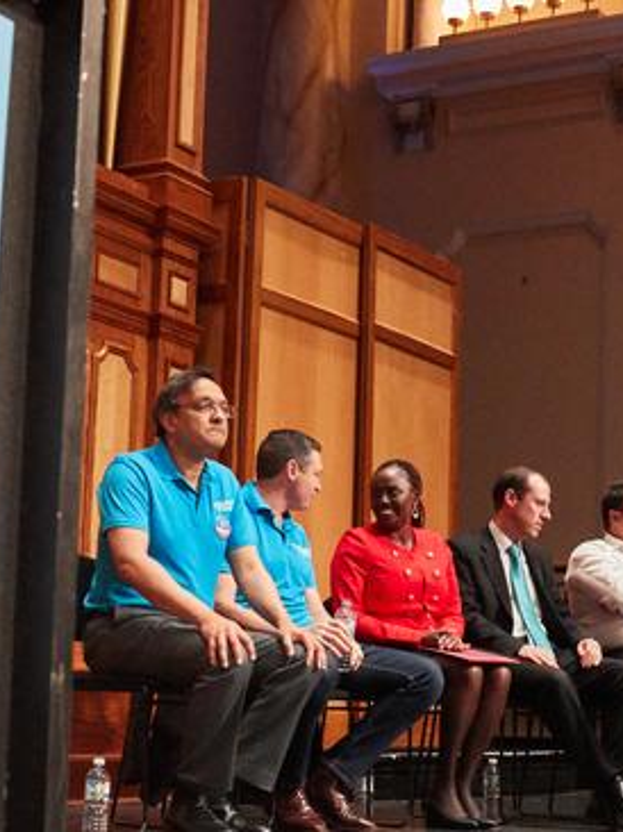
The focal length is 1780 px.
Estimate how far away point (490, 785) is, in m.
5.656
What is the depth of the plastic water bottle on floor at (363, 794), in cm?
531.6
